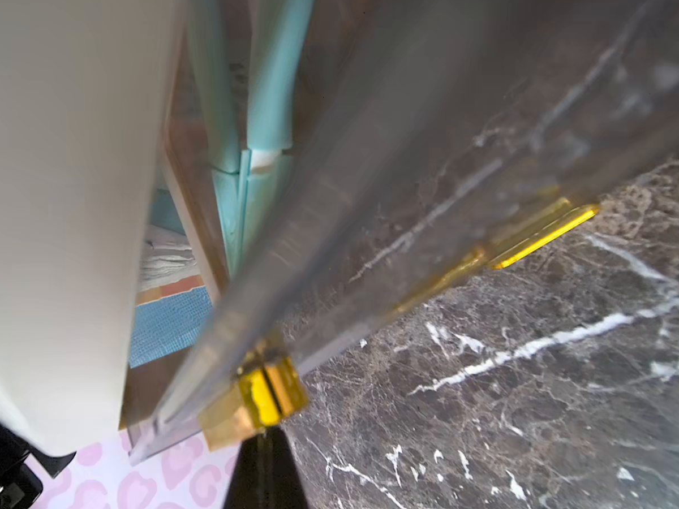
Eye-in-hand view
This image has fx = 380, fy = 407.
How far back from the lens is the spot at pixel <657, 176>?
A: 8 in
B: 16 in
A
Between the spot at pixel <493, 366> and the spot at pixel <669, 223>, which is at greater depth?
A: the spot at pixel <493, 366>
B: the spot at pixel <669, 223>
A
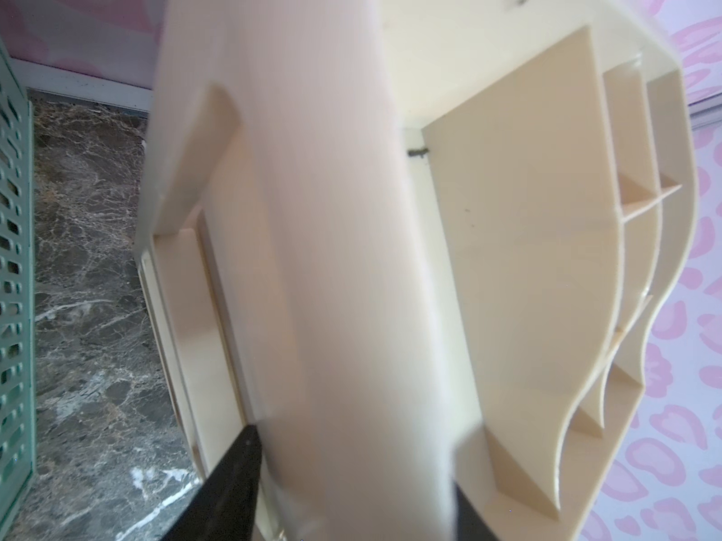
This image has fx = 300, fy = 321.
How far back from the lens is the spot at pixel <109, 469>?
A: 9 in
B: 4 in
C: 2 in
A
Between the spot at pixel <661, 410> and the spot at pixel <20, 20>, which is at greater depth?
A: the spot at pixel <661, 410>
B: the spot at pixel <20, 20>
A
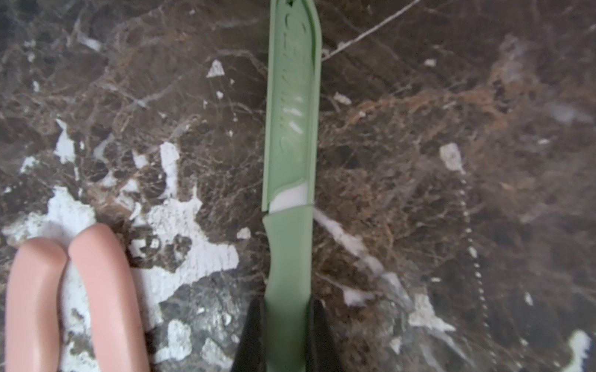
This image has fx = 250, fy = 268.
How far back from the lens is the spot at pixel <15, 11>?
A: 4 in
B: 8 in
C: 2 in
A
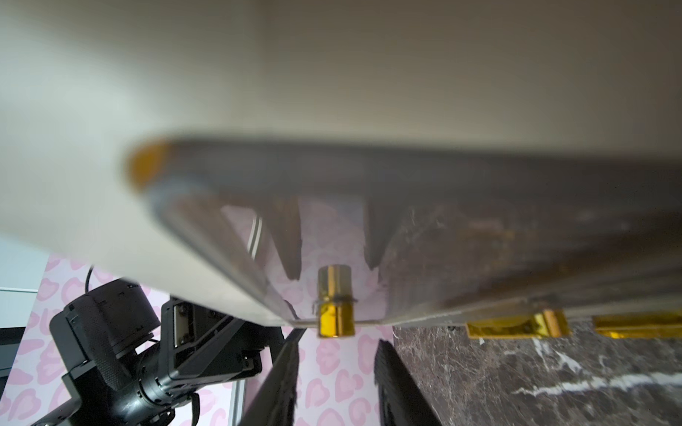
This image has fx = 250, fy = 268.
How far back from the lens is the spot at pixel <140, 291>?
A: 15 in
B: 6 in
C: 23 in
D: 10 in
D
